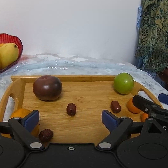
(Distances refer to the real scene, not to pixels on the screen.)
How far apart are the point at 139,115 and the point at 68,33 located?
0.530m

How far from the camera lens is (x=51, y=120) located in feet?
0.685

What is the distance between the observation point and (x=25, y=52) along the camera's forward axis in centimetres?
57.6

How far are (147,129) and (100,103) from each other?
0.662 ft

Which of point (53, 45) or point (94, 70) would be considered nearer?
point (94, 70)

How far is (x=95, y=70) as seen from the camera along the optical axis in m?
0.458

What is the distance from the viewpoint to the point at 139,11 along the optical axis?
0.588 metres

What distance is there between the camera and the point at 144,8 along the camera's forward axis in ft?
1.810

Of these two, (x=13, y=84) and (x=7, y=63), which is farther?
(x=7, y=63)

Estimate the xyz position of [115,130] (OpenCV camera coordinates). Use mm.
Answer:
(23, 34, 78)

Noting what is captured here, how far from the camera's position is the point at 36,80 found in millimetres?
240

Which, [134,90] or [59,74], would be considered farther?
[59,74]

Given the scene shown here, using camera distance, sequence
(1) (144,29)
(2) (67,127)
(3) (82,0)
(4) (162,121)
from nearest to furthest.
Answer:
(4) (162,121) → (2) (67,127) → (3) (82,0) → (1) (144,29)

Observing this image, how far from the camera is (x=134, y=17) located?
629mm

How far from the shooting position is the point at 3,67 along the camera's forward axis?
0.325 metres

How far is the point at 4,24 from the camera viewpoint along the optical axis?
45.7cm

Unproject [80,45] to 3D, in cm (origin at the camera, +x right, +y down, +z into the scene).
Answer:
(-1.6, -21.9, 65.1)

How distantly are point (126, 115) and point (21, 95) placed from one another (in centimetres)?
24.9

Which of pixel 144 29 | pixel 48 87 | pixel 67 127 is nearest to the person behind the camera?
pixel 67 127

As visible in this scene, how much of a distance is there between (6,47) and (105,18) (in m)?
0.542

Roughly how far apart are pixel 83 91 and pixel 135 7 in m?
0.684

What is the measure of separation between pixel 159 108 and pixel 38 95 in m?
0.219

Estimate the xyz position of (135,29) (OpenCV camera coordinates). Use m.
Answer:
(0.355, -0.363, 0.676)
